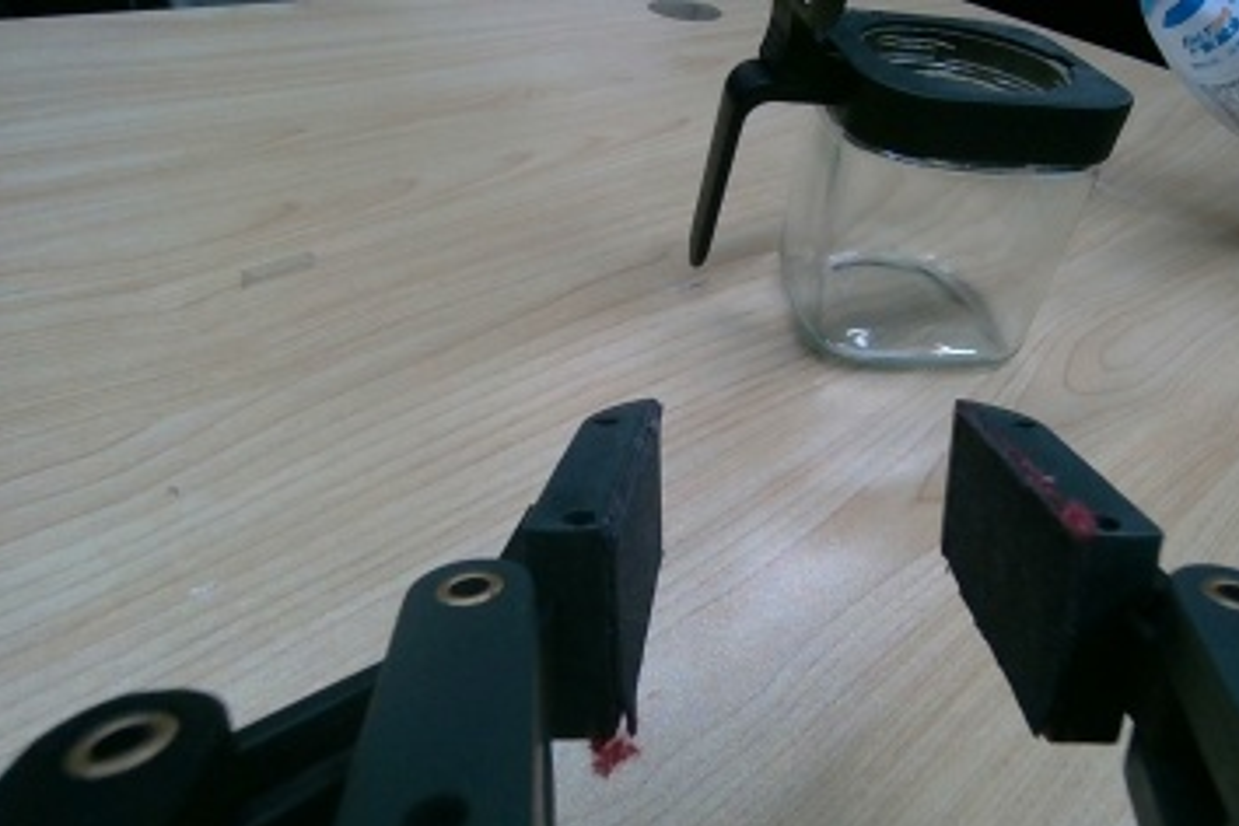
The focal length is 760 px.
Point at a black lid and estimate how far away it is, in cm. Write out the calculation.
Position in the image: (964, 96)
Edge pixels: (847, 80), (1129, 107)
Size in the image = √((1129 − 847)² + (107 − 80)²) = 283 px
Actual size ≈ 6.9 cm
Depth = focal length × actual size ÷ size in the image = 760 × 6.9 ÷ 283 = 18.5 cm
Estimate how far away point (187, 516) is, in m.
0.16
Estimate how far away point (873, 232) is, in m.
0.20
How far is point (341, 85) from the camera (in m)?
0.34
